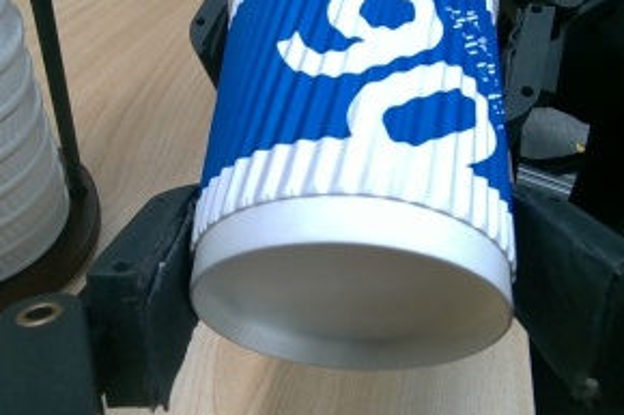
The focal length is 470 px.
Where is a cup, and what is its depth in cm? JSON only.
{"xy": [353, 220], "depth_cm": 6.1}
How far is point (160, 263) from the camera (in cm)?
7.2
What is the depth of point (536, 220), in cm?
8.1
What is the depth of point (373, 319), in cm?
8.1
